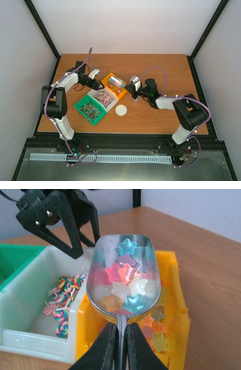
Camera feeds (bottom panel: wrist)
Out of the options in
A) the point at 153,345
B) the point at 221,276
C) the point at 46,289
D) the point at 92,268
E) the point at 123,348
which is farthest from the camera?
the point at 221,276

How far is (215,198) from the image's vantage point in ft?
1.36

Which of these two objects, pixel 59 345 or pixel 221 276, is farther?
pixel 221 276

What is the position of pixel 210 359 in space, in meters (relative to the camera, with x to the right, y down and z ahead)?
(0.119, 0.107, 0.194)

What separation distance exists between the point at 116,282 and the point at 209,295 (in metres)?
0.23

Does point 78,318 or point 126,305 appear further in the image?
point 78,318

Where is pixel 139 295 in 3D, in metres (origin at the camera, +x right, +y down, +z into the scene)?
(0.015, 0.013, 0.117)

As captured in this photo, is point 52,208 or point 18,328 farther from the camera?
point 18,328

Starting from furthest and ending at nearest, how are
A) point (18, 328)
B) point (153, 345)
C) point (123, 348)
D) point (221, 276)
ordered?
point (221, 276), point (18, 328), point (153, 345), point (123, 348)

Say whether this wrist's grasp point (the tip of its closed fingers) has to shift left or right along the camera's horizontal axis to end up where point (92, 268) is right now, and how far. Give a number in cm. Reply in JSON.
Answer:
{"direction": "left", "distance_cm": 2.5}

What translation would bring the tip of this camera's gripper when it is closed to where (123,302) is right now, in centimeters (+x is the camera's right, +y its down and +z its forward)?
(0.1, -1.6, 1.9)

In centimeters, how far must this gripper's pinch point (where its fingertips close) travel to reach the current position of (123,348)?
2.0

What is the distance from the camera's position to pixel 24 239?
1.632 feet

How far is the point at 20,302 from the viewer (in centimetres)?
22.0

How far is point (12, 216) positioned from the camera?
1.699ft

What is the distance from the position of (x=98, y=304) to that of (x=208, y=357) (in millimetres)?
182

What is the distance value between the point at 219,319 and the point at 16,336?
299mm

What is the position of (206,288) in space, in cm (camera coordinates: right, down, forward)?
(16.7, 1.9, 28.7)

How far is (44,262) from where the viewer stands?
26.6 centimetres

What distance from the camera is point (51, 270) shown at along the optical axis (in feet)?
0.93

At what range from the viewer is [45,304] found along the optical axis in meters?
0.27

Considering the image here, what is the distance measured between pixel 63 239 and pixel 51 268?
0.23 metres

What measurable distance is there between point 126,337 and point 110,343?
13mm

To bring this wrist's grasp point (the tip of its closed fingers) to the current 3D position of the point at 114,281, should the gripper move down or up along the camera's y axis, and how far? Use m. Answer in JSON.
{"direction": "up", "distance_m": 0.032}

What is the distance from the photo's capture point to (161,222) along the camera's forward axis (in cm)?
53.6

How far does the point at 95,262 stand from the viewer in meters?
0.13

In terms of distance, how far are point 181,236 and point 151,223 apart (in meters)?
0.14
